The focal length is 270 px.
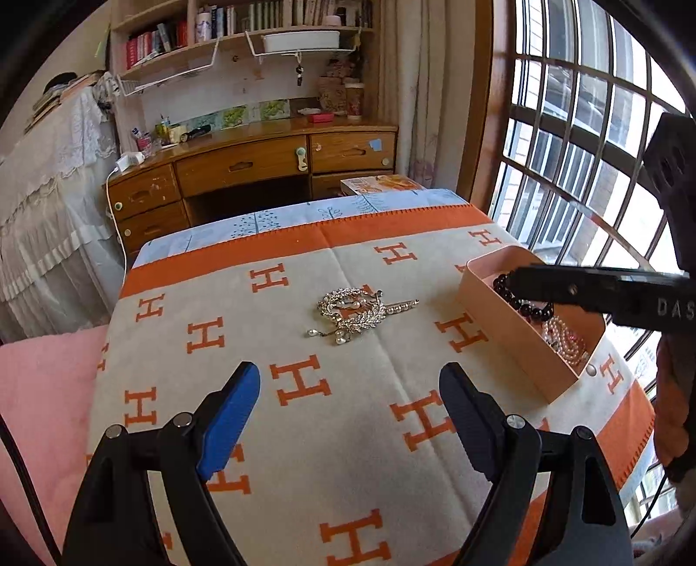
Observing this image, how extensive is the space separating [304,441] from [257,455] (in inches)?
1.62

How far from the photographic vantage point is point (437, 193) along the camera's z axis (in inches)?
20.77

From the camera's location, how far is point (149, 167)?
68.7 cm

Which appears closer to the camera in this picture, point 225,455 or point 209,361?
point 225,455

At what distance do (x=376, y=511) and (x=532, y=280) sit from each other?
18.5 cm

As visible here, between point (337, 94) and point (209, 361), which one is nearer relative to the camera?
point (209, 361)

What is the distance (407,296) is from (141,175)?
100.8cm

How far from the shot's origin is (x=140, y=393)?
20.4 centimetres

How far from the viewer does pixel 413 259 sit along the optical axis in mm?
354

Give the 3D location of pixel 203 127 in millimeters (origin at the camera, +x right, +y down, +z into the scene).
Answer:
(-712, -839, 1003)

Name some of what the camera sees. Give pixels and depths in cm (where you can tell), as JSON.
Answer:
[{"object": "H-patterned cloth", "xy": [304, 418], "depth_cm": 20.4}, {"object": "wooden desk", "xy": [252, 165], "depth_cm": 83.2}, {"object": "pink cushion", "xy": [43, 392]}, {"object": "barred window", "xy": [587, 174]}, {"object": "pink tray", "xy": [500, 331], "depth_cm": 24.6}]

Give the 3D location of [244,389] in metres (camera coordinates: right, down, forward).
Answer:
(-0.042, 0.038, 0.100)

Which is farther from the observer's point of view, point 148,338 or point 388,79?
point 388,79

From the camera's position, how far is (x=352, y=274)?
331 mm

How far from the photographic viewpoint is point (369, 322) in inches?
10.38

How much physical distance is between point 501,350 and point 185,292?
389 millimetres

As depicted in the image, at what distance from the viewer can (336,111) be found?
106.2 cm

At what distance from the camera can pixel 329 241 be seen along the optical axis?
38.4cm
